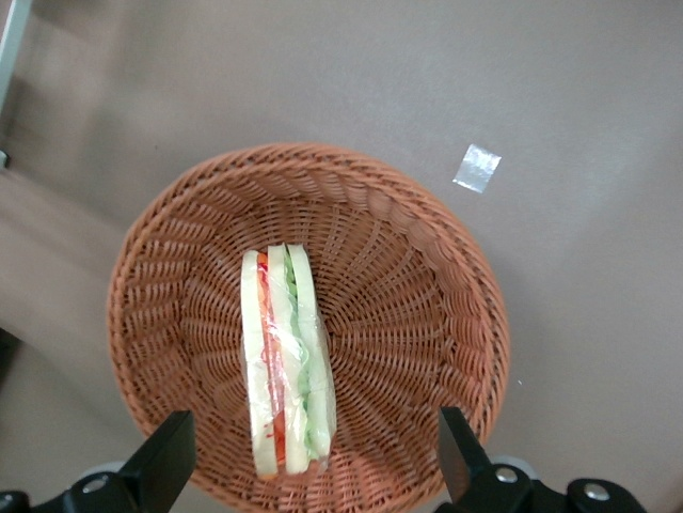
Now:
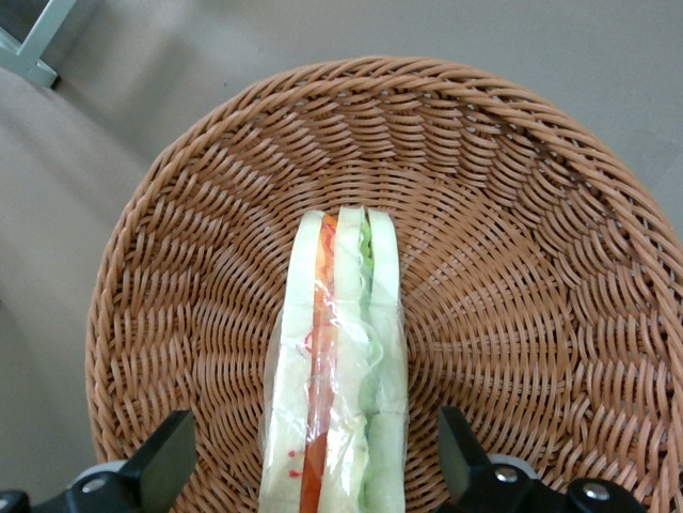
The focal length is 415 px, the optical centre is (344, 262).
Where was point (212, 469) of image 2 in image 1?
[223, 426]
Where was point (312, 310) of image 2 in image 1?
[262, 333]
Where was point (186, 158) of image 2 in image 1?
[148, 234]
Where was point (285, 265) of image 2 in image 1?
[239, 289]
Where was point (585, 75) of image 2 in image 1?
[429, 109]
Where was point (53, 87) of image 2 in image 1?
[6, 165]
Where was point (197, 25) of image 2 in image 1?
[118, 96]
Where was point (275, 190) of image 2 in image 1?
[218, 231]
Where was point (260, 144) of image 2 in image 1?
[200, 209]
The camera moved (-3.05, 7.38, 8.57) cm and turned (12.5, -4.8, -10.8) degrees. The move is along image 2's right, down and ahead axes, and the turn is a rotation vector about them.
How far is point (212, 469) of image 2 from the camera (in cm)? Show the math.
Same point in image 1: (223, 426)
Lens distortion: small
With the camera's turn undone = (223, 426) rotated by (-12.5, 4.8, 10.8) degrees = (209, 510)
Parallax in y = 510 - 469 = 41 px
Pixels from centre = 510 - 262 = 248 px
Depth = (focal length * move down - pixels from centre * move ahead) / parallax = (415 * 7.38 - 248 * 8.57) / 41 = (3062.7 - 2125.36) / 41 = 937.34 / 41 = 22.9 cm
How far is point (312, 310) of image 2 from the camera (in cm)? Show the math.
Same point in image 1: (262, 333)
Lens distortion: small
With the camera's turn undone = (262, 333) rotated by (-12.5, 4.8, 10.8) degrees = (273, 414)
Parallax in y = 414 - 310 = 104 px
Pixels from centre = 414 - 262 = 152 px
Depth = (focal length * move down - pixels from centre * move ahead) / parallax = (415 * 7.38 - 152 * 8.57) / 104 = (3062.7 - 1302.64) / 104 = 1760.06 / 104 = 16.9 cm
